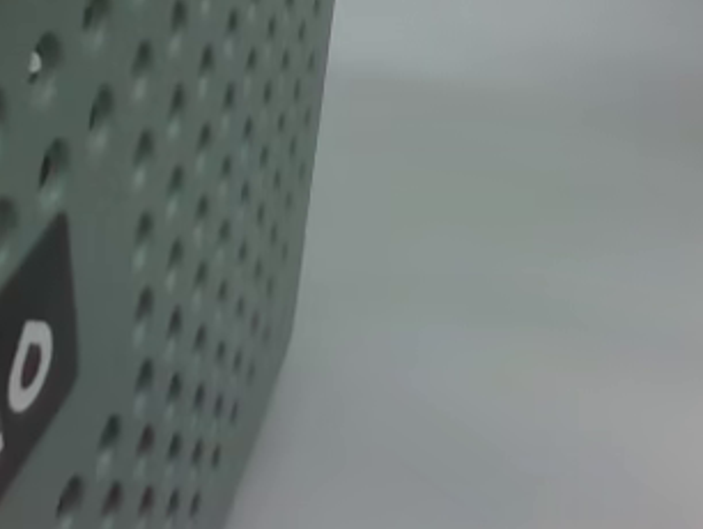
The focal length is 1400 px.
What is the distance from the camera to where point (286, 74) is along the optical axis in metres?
0.20

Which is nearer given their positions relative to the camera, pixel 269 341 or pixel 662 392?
pixel 269 341

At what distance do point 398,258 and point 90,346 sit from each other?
0.19 meters

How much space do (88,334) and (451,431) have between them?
0.15m

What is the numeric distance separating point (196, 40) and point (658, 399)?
0.17 m

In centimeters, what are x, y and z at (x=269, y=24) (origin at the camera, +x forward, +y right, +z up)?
(18.7, -1.1, 3.2)

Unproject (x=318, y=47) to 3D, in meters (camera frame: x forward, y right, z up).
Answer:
(0.226, -0.005, 0.035)

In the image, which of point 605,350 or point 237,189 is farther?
point 605,350

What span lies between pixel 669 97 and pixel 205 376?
0.24 metres

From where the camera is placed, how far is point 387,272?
0.32m

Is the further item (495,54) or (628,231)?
(495,54)

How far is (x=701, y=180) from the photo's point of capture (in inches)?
14.25

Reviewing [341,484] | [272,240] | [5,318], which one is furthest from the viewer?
[341,484]

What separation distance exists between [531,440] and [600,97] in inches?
5.64

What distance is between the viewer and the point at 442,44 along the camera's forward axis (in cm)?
41.0

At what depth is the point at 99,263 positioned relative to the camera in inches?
5.32

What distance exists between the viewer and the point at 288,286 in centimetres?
25.0

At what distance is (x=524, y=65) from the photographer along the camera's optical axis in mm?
403

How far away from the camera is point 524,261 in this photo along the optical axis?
32.6 centimetres

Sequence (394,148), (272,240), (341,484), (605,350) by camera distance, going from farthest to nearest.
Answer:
(394,148)
(605,350)
(341,484)
(272,240)

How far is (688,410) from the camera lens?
290 mm

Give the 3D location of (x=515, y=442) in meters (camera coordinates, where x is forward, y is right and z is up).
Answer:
(0.277, 0.031, -0.034)

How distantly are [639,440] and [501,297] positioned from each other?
4.8 cm
